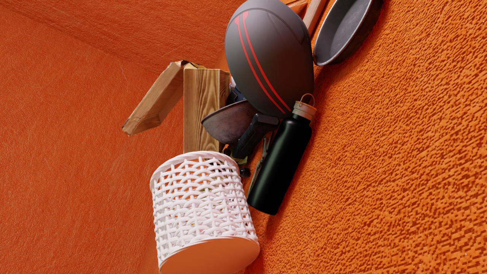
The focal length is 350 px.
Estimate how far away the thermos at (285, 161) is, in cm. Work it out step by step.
Opposite edges: (312, 94), (259, 211)
Physical span parallel to the image plane ≈ 23.8 cm
Span in pixels = √((312 - 259)² + (211 - 94)²) = 128 px
Distance from the camera = focal length × physical span / span in pixels = 350 × 23.8 / 128 = 65.1 cm
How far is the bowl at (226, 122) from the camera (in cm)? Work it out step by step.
Opposite edges: (247, 100), (212, 137)
Physical span parallel to the image plane ≈ 11.4 cm
Span in pixels = √((247 - 212)² + (137 - 100)²) = 51 px
Distance from the camera = focal length × physical span / span in pixels = 350 × 11.4 / 51 = 78.2 cm
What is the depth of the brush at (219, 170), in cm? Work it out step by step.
Opposite edges: (201, 191), (239, 176)
Physical span parallel to the image plane ≈ 12.1 cm
Span in pixels = √((239 - 201)² + (191 - 176)²) = 41 px
Distance from the camera = focal length × physical span / span in pixels = 350 × 12.1 / 41 = 103.3 cm
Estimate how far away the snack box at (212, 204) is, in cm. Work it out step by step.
Opposite edges: (192, 199), (234, 199)
Physical span parallel to the image plane ≈ 12.6 cm
Span in pixels = 234 - 192 = 42 px
Distance from the camera = focal length × physical span / span in pixels = 350 × 12.6 / 42 = 105.0 cm
